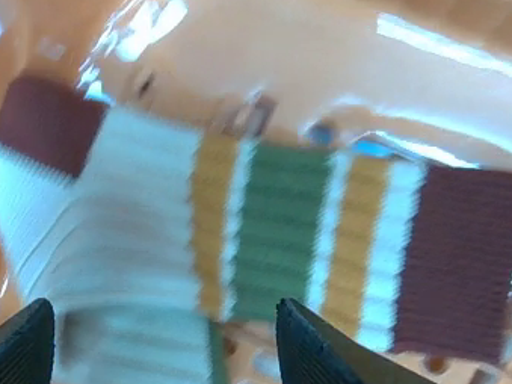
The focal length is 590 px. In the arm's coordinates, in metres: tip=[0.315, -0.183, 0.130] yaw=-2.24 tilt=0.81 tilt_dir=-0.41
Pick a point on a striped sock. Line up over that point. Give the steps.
Striped sock: pixel (157, 229)
Spot straight below the gripper: (220, 276)
Gap right in the picture ~ -0.023 m
Gap up in the picture ~ 0.019 m
Picture right, in the arm's axes = (cos(yaw), sin(yaw)) = (cos(-2.24), sin(-2.24)) = (-0.620, -0.784)
Picture up, in the arm's axes = (-sin(yaw), cos(yaw)) = (0.784, -0.620)
Move = gap right * picture right + gap up * picture up = -0.023 * (-0.620, -0.784) + 0.019 * (0.784, -0.620) = (0.029, 0.006) m
Target = tip + move = (0.315, -0.183) + (0.029, 0.006) = (0.344, -0.177) m
Distance to move = sqrt(0.029**2 + 0.006**2) = 0.030 m
Lined up before moving (within 0.02 m)? 0.030 >= 0.02, so no
